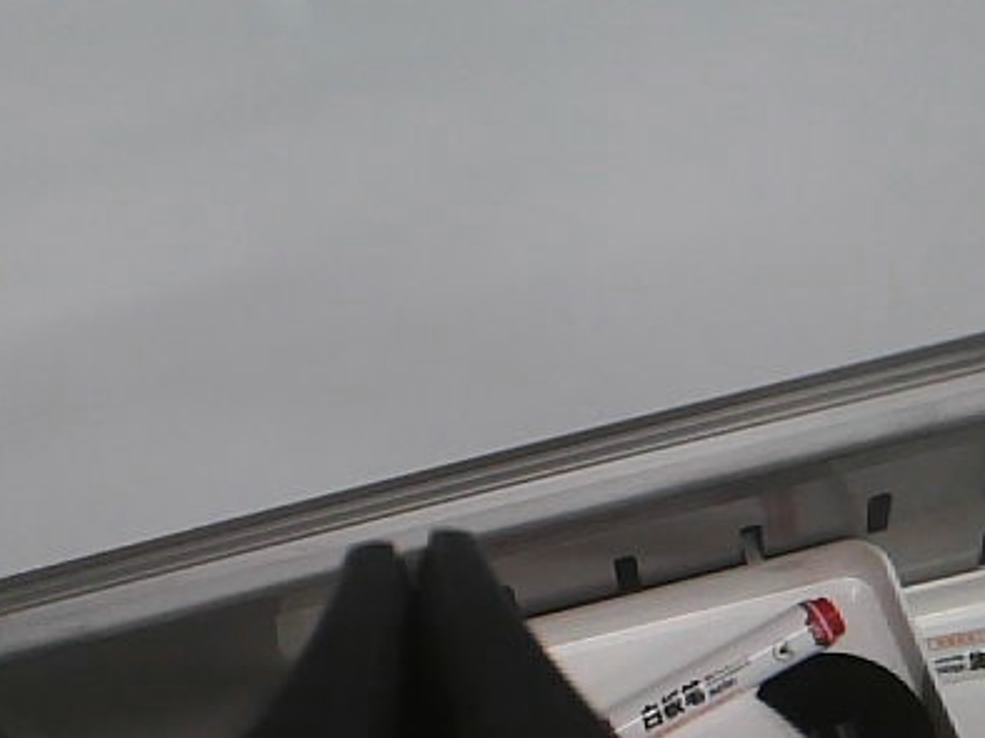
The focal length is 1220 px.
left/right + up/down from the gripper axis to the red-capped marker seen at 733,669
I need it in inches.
Move the gripper 4.1 in to the right and 7.1 in down.
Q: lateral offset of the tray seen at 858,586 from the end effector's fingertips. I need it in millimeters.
148 mm to the right, more or less.
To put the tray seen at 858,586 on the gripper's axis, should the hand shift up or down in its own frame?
For pointing at the tray seen at 858,586, the required vertical shift in the gripper frame is down.
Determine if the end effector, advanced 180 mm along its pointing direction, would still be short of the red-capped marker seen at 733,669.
Yes
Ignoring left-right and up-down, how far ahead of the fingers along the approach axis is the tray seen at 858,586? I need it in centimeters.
24.4 cm ahead.
